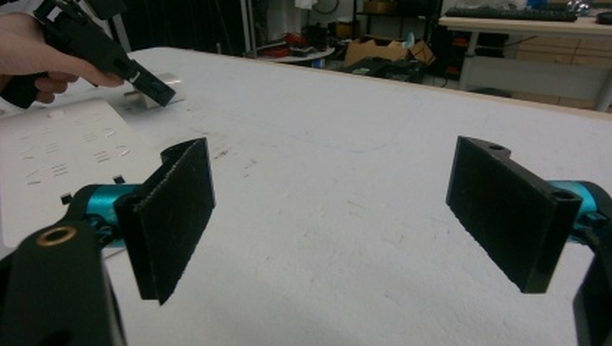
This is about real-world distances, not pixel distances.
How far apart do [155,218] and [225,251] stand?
0.12 meters

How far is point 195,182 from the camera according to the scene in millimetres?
93

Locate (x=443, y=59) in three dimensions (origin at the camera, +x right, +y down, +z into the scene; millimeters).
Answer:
(1071, -874, 2421)

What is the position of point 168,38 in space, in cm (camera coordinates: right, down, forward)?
(-84.9, -82.9, 192.6)

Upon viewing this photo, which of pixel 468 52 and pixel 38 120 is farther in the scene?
pixel 468 52

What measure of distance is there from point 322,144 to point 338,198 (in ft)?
0.26

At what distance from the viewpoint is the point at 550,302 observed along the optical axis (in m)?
0.15

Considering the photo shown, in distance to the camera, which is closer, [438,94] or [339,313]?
[339,313]

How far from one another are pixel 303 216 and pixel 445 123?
0.20 m

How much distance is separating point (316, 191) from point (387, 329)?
0.11m

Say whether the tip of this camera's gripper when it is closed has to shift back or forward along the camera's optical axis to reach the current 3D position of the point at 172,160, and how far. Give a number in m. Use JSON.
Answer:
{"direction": "back", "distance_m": 0.028}

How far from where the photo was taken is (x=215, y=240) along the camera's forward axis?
0.19 m

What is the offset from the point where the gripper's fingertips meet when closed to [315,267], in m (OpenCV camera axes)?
(-0.004, 0.045, 0.058)

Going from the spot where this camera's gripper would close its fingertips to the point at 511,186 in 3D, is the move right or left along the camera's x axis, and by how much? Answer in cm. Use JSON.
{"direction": "right", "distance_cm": 4.5}

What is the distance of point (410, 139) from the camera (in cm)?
29.4

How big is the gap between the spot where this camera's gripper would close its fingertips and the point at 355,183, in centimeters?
12.6

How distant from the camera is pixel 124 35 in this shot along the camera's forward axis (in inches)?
68.06

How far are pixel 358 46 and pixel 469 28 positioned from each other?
1.36 meters

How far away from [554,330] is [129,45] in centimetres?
212.3

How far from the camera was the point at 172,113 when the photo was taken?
14.24 inches

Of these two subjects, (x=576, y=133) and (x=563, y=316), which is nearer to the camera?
(x=563, y=316)

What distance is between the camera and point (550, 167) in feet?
0.81

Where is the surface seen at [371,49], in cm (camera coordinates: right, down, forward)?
(49.9, -92.8, 236.6)

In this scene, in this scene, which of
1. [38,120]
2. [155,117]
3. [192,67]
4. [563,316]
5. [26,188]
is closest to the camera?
[563,316]

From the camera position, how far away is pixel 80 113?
0.29m

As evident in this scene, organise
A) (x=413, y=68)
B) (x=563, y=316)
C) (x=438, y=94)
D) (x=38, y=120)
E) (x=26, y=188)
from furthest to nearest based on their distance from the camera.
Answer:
(x=413, y=68) > (x=438, y=94) > (x=38, y=120) > (x=26, y=188) > (x=563, y=316)

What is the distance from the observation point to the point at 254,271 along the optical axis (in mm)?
169
